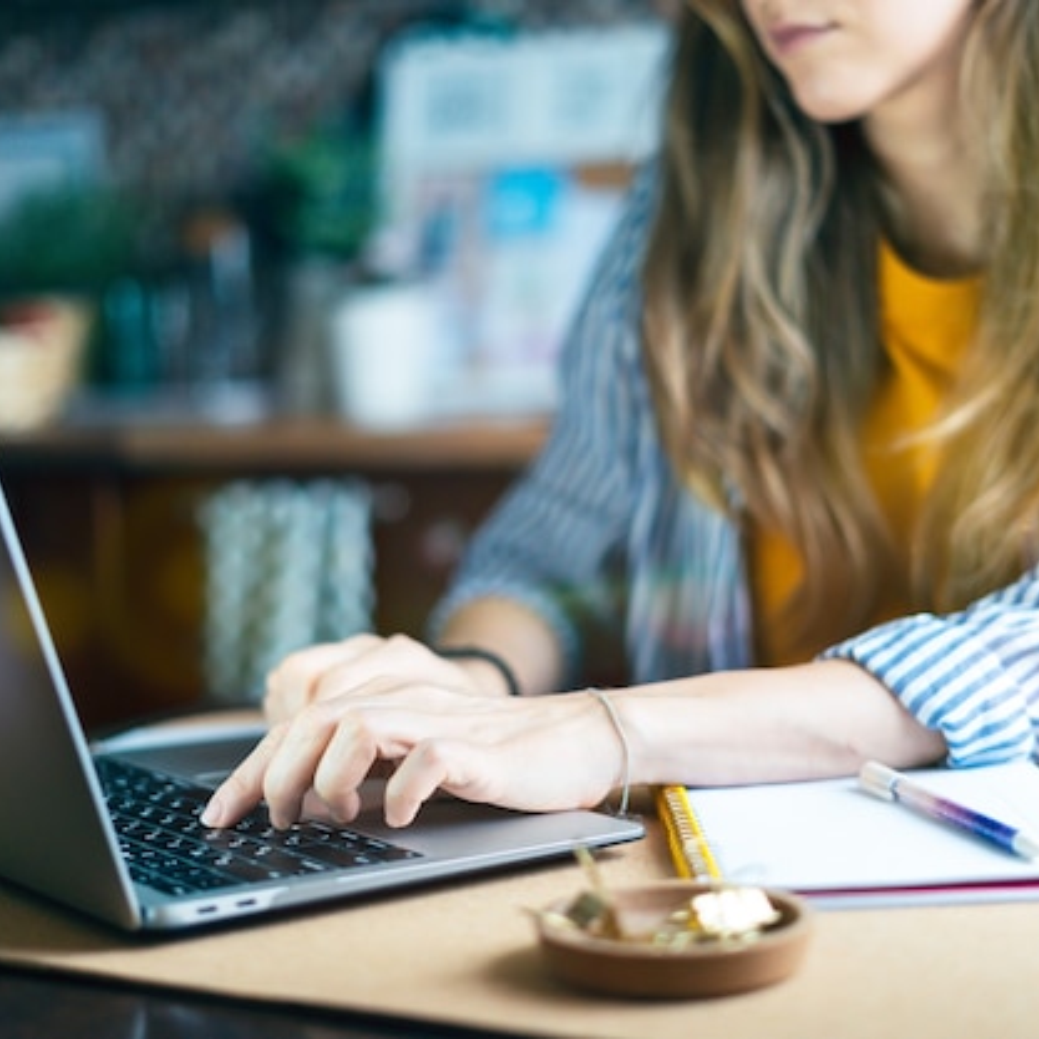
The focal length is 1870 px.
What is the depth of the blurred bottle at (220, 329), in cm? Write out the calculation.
Endpoints: (214, 210), (230, 423)
Actual span: about 34.8 cm
Span in pixels = sqrt((230 - 214)^2 + (423 - 210)^2) = 214 px
Depth = focal length * actual span / span in pixels = 1870 * 34.8 / 214 = 304.1 cm
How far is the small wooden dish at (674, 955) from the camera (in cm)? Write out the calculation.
Endpoints: (537, 940), (811, 940)
Actual span: about 9.7 cm
Span in pixels = 811 - 537 = 274 px
Depth = focal length * actual span / span in pixels = 1870 * 9.7 / 274 = 66.2 cm
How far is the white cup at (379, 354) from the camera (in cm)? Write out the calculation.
Endpoints: (386, 284), (386, 426)
Actual span: about 20.5 cm
Span in pixels = 426 - 284 = 142 px
Depth = focal length * actual span / span in pixels = 1870 * 20.5 / 142 = 270.0 cm
